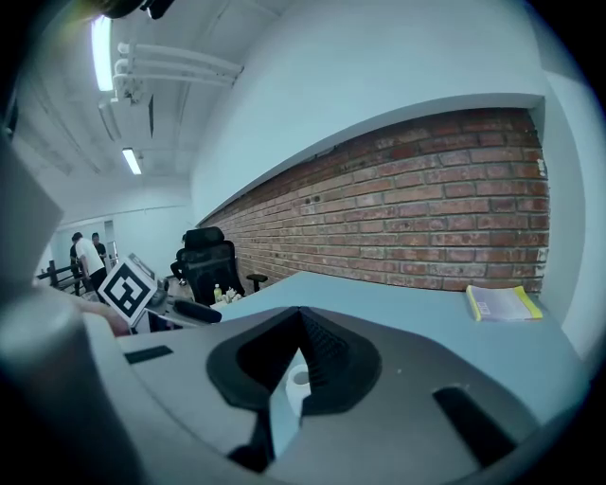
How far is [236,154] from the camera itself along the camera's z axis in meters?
1.118

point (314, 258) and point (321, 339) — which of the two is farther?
point (314, 258)

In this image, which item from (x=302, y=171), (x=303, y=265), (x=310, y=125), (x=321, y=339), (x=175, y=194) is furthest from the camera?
(x=175, y=194)

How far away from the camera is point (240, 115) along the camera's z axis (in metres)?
0.991

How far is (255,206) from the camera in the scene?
125.0 centimetres

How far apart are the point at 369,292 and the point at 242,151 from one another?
131.0 cm

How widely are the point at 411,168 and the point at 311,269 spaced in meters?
0.743

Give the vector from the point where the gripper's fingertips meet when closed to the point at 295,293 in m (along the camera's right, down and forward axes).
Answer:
(-0.022, 0.207, 0.544)

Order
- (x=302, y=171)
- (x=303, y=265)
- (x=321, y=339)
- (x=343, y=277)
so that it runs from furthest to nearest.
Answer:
1. (x=303, y=265)
2. (x=302, y=171)
3. (x=343, y=277)
4. (x=321, y=339)

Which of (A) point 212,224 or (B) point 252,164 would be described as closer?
(B) point 252,164

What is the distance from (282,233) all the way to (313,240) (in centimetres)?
29.0

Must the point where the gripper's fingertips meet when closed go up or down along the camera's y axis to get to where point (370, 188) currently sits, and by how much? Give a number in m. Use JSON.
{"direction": "up", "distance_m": 0.272}

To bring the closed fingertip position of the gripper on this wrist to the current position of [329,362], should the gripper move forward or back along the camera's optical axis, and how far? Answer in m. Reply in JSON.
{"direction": "back", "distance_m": 0.043}

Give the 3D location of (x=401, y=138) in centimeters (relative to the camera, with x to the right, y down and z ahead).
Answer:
(39.7, -39.6, 43.2)

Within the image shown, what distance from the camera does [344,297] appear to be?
54.9 cm

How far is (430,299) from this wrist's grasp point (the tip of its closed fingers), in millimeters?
581

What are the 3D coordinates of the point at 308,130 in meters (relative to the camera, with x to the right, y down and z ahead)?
(0.029, -0.505, 0.576)

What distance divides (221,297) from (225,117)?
191.2cm

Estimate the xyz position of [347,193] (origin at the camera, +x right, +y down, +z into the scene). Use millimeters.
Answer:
(219, -213, 648)

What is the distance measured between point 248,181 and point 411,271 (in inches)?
45.46

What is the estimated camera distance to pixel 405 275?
0.520 meters

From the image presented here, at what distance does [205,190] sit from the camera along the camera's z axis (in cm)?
207.0

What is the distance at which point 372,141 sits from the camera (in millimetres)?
515

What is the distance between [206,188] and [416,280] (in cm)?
273.4

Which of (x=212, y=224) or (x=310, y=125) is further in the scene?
(x=212, y=224)

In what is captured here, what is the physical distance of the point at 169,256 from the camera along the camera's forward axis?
307.6 cm

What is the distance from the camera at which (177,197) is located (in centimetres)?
323.0
